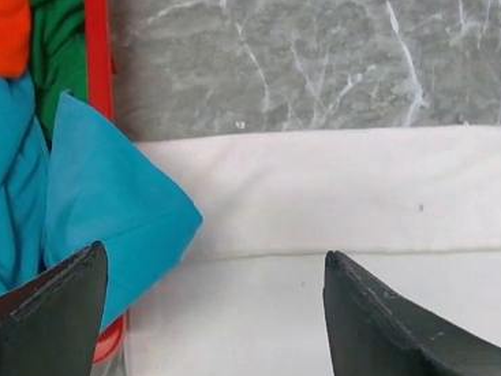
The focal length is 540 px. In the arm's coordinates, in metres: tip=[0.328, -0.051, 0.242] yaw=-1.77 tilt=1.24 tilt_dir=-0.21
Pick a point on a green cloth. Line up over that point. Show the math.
Green cloth: at (56, 64)
Where the gripper would land: (215, 343)
Offset right in the image ≈ -0.126 m
Offset up in the image ≈ 0.201 m
Image right, in the arm's axes = (cos(yaw), sin(yaw)) = (cos(-1.77), sin(-1.77)) = (-0.198, -0.980)
Image up, in the arm's axes = (-sin(yaw), cos(yaw)) = (0.980, -0.198)
Move = offset right × image right + offset up × image up = -0.126 × (-0.198, -0.980) + 0.201 × (0.980, -0.198) = (0.222, 0.084) m
New position = tip + move = (0.328, -0.051) + (0.222, 0.084) = (0.550, 0.033) m
Distance to move = √(0.222² + 0.084²) = 0.237 m
Already lined up (within 0.02 m)? 0.237 ≥ 0.02, so no
